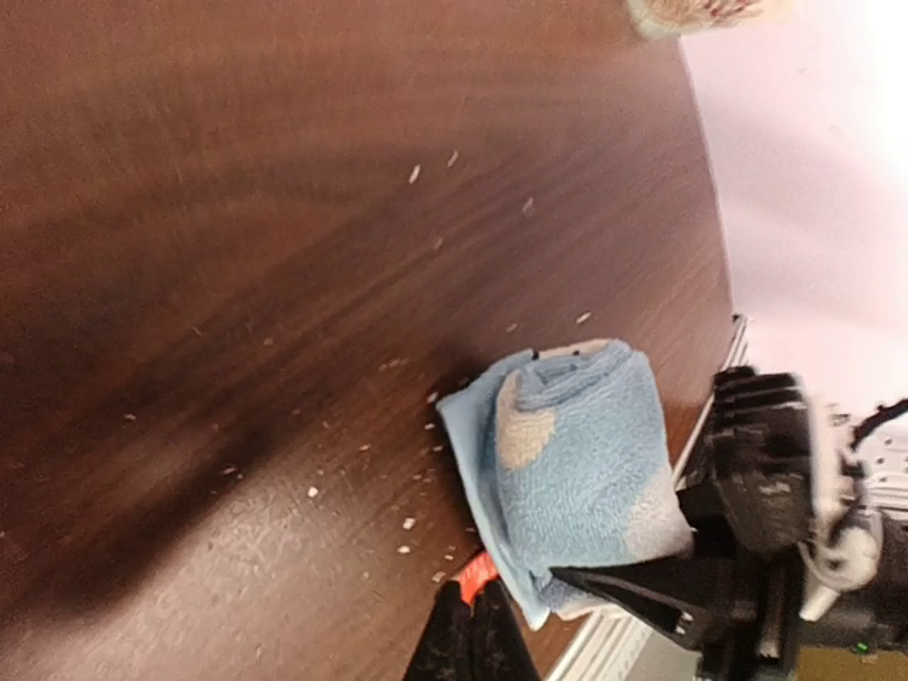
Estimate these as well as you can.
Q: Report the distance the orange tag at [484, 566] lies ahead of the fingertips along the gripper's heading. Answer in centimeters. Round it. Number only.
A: 7
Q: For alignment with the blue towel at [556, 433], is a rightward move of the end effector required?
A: yes
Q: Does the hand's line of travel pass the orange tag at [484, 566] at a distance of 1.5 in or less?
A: no
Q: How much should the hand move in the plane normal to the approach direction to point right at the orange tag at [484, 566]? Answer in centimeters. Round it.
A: 1 to the right, 8 down
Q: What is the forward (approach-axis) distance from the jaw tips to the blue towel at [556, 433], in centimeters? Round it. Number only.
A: 6
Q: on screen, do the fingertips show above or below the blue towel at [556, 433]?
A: below
